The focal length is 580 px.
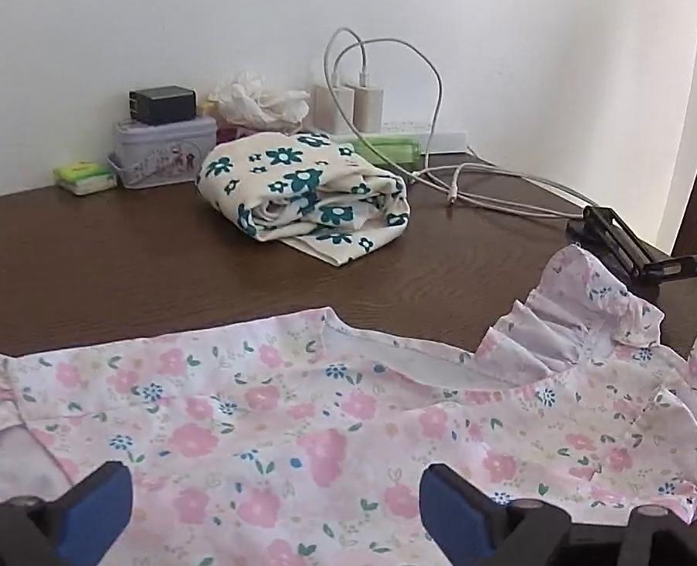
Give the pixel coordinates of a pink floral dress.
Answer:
(248,443)

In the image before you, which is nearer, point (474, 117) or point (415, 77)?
point (415, 77)

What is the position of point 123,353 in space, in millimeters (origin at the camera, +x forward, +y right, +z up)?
(283, -117, -36)

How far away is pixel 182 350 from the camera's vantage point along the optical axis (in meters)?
0.295

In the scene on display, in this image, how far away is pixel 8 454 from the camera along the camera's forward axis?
0.211 meters

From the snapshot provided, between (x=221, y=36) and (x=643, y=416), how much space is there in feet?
1.889

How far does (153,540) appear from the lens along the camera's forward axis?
189mm

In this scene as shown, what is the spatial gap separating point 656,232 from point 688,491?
1187 millimetres

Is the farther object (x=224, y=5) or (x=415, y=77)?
(x=415, y=77)

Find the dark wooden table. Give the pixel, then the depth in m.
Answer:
[93, 257], 0.429 m

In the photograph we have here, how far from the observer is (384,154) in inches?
27.05

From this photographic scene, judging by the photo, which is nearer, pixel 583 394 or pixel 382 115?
pixel 583 394

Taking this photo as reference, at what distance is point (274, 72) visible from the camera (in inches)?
26.22

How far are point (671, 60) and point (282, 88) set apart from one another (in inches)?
35.01

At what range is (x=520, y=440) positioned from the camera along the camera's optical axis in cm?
28.0

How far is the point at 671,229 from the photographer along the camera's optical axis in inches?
48.23

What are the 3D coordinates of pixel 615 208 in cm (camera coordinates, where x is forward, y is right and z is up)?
(112.4, 56.8, 16.4)

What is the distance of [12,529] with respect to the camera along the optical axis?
0.076 metres

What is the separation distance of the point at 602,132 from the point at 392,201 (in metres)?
0.710
